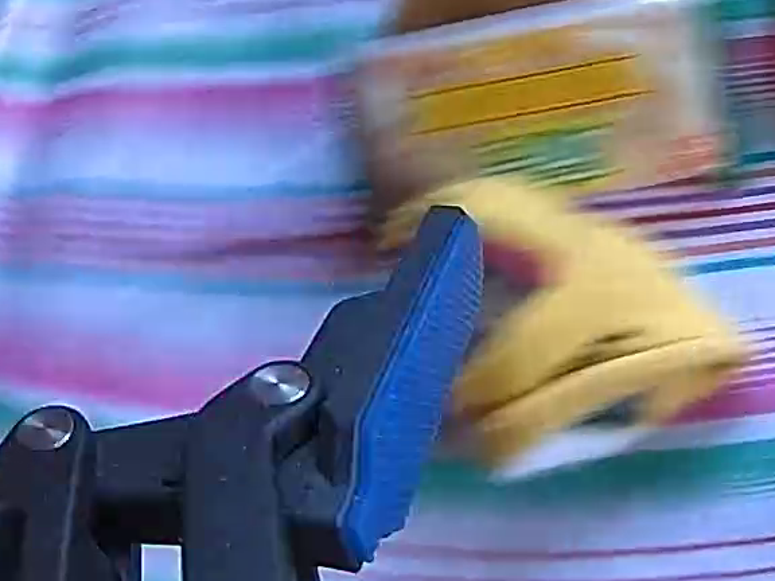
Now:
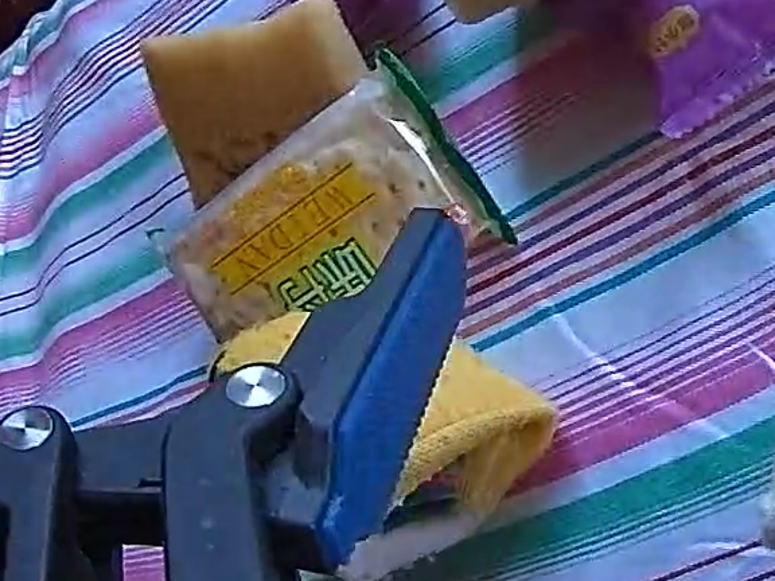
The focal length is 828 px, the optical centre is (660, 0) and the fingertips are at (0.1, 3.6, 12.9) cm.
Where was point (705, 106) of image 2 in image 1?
out of view
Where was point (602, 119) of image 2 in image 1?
out of view
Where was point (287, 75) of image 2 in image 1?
out of view
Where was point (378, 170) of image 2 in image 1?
[651, 72]
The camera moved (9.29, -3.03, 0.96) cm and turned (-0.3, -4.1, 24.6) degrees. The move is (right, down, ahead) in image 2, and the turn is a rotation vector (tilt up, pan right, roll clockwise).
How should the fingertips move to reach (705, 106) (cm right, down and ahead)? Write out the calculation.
In image 1: out of view, so can't triangulate
Estimated depth ≈ 18.7 cm
Right of the camera = (x - centre x) × depth / focal length = (705 - 660) × 18.7 / 828 = 1.0 cm
Down from the camera = (y - centre y) × depth / focal length = (106 - 0) × 18.7 / 828 = 2.4 cm
Offset = (right, down, depth) - fingertips = (1.0, 2.4, 18.7) - (0.1, 3.6, 12.9) = (0.9, -1.2, 5.8) cm
Would the fingertips close on that exact spot? no
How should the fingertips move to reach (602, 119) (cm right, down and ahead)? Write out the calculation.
In image 1: out of view, so can't triangulate
Estimated depth ≈ 21.8 cm
Right of the camera = (x - centre x) × depth / focal length = (602 - 660) × 21.8 / 828 = -1.5 cm
Down from the camera = (y - centre y) × depth / focal length = (119 - 0) × 21.8 / 828 = 3.1 cm
Offset = (right, down, depth) - fingertips = (-1.5, 3.1, 21.8) - (0.1, 3.6, 12.9) = (-1.6, -0.5, 8.9) cm
Would the fingertips close on that exact spot? no
